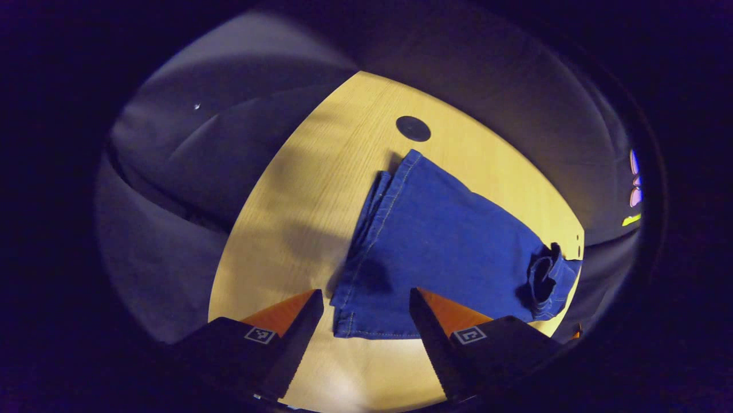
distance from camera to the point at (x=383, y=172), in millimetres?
roughly 193 millimetres
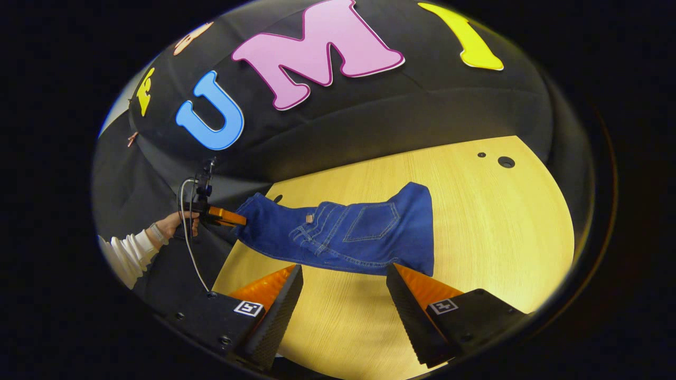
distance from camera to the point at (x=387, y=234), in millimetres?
roughly 321 millimetres
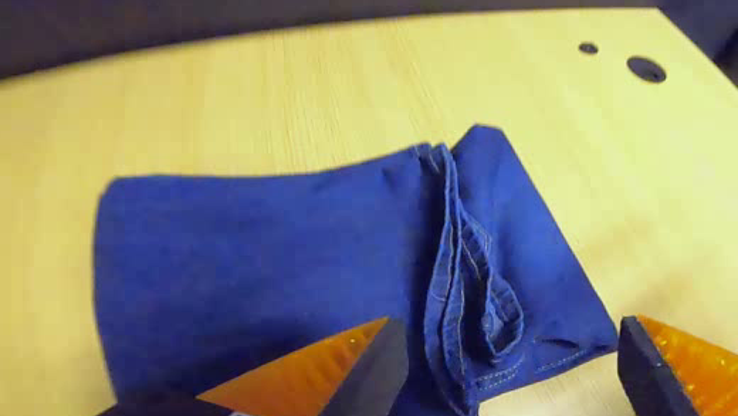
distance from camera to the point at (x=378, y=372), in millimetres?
roughly 135 millimetres
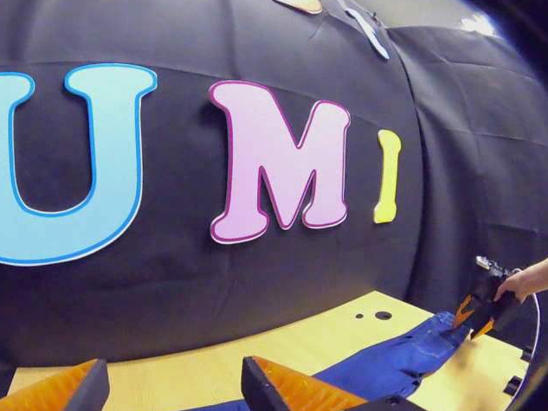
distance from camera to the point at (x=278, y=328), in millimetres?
roughly 624 millimetres
